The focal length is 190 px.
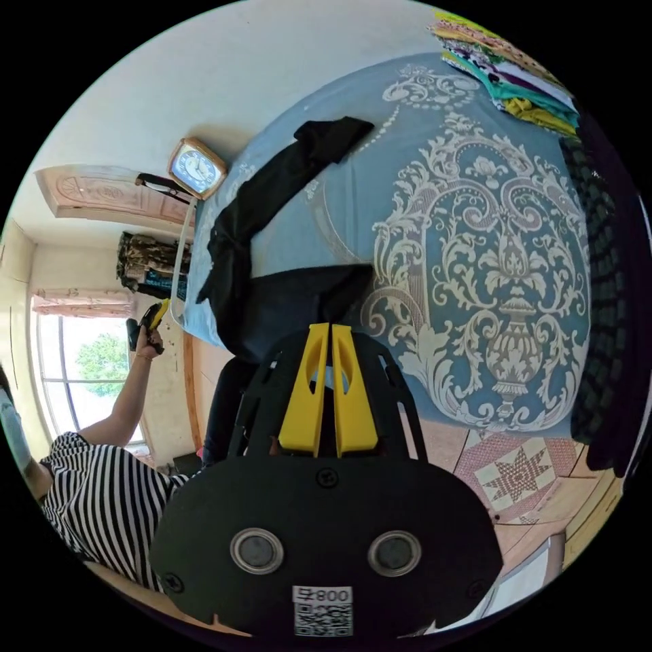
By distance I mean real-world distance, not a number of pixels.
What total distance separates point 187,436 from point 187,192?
3.64 meters

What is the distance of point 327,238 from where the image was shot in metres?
0.29

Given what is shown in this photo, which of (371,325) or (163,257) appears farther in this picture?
(163,257)

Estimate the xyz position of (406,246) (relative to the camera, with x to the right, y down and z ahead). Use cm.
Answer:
(9.8, -10.5, 21.1)

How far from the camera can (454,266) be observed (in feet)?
0.57

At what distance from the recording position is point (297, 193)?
345 millimetres

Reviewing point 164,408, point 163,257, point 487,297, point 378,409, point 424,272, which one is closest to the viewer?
point 378,409

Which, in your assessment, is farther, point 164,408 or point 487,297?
point 164,408

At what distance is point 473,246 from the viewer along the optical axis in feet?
0.53

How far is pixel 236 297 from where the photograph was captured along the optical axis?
16.39 inches

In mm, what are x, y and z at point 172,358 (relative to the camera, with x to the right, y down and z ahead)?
(-2464, 433, 2427)

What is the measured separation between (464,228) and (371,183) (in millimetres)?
159

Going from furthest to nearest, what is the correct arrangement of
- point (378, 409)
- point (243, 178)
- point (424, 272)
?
point (243, 178) > point (424, 272) > point (378, 409)

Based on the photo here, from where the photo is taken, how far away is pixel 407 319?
0.21m

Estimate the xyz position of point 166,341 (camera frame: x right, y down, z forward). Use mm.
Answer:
(-2499, 160, 2351)

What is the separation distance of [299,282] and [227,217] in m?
0.42

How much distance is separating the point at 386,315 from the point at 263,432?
0.654 ft

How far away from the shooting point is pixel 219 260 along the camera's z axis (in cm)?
47.9

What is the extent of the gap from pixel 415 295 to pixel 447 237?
0.261 ft

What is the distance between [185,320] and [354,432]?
1.15 m

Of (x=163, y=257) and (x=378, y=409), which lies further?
(x=163, y=257)

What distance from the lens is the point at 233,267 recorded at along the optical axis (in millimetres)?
423

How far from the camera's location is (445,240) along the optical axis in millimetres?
180
